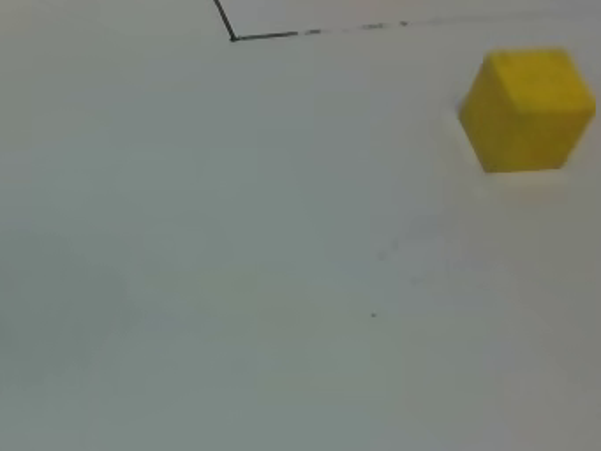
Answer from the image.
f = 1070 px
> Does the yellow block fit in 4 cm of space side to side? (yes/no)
No
